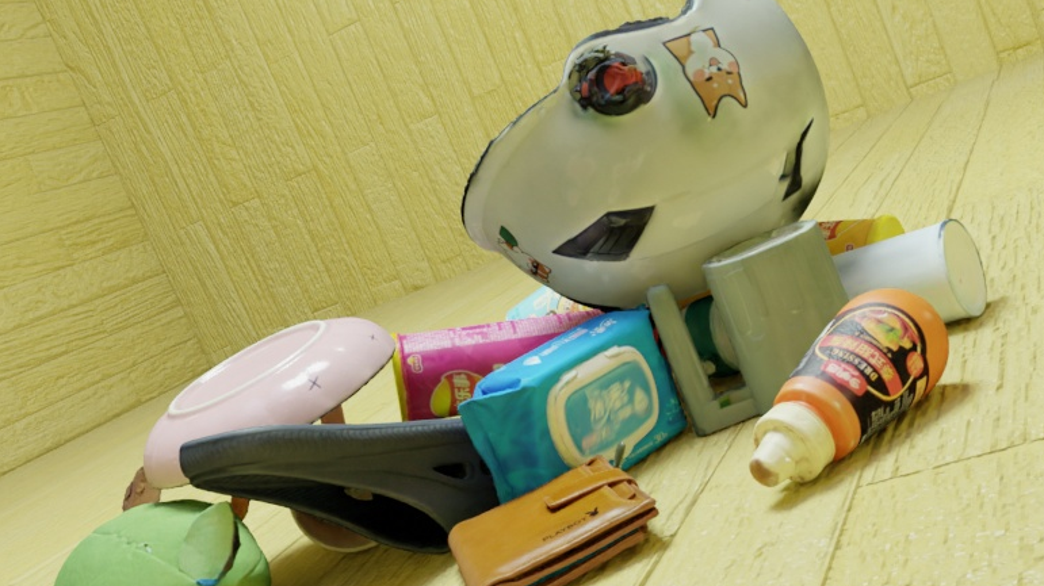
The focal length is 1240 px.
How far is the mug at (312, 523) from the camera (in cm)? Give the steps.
Opposite edges: (324, 414), (359, 552)
Physical span across the view ≈ 10.4 cm
Apparent span = √((359 - 324)² + (552 - 414)²) = 142 px
Depth = focal length · physical span / apparent span = 1240 · 10.4 / 142 = 90.8 cm
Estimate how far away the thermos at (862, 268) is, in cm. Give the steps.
Opposite edges: (690, 337), (981, 264)
Physical span across the view ≈ 21.0 cm
Apparent span = √((981 - 690)² + (337 - 264)²) = 300 px
Depth = focal length · physical span / apparent span = 1240 · 21.0 / 300 = 86.8 cm
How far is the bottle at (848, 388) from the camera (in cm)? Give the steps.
Opposite edges: (749, 471), (940, 318)
Physical span across the view ≈ 13.0 cm
Apparent span = √((940 - 749)² + (471 - 318)²) = 245 px
Depth = focal length · physical span / apparent span = 1240 · 13.0 / 245 = 65.8 cm
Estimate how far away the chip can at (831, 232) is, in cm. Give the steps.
Opposite edges: (678, 300), (902, 223)
Physical span across the view ≈ 18.4 cm
Apparent span = √((902 - 678)² + (300 - 223)²) = 237 px
Depth = focal length · physical span / apparent span = 1240 · 18.4 / 237 = 96.3 cm
